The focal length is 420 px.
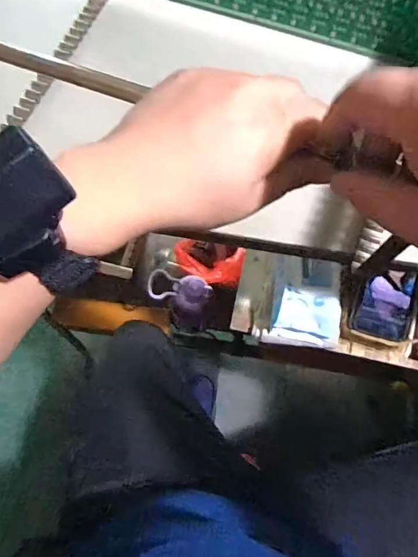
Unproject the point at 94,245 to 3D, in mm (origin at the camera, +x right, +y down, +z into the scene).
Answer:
(-58, -16, 212)

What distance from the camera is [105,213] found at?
209mm

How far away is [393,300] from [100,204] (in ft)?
1.723

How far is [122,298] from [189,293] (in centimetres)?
21.8

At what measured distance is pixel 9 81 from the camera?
0.493 metres

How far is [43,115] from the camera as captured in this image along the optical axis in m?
0.478

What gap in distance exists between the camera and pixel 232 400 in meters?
1.101

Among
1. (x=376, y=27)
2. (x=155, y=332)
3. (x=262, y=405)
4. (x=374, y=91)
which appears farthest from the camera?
(x=262, y=405)

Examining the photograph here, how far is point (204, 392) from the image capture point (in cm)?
101.5

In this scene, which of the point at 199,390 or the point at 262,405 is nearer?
the point at 199,390

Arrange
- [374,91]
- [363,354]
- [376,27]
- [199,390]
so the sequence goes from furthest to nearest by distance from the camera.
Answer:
[199,390] → [363,354] → [376,27] → [374,91]

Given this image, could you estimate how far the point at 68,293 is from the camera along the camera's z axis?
830mm

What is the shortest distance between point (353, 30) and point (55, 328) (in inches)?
24.67

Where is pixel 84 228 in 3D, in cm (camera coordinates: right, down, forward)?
(-6.1, -2.4, 20.5)

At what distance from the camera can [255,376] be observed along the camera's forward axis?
1119 mm

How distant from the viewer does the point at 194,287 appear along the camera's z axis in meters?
0.745

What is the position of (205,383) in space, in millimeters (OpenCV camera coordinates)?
(-9, 257, 1021)

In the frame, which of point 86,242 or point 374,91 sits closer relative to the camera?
point 374,91

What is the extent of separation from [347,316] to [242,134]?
47.2 cm

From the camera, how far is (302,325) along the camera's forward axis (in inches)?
23.51

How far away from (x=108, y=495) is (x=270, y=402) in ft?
2.155

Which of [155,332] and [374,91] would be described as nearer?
[374,91]

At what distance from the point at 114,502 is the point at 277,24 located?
2.097 ft
